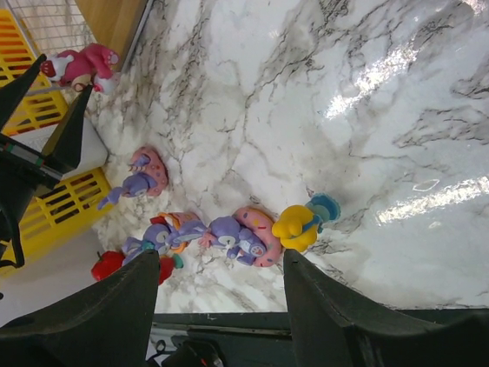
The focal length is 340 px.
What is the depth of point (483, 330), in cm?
3.4
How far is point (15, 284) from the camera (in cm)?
75.2
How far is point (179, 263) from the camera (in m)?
0.515
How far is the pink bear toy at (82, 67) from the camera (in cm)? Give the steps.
Actual size ≈ 5.6 cm
Opposite edges: (41, 65), (110, 69)
Apparent size = sqrt((110 - 41)^2 + (69 - 65)^2) = 69 px
Distance = focal length * actual size / apparent size = 340 * 5.6 / 69 = 27.6 cm
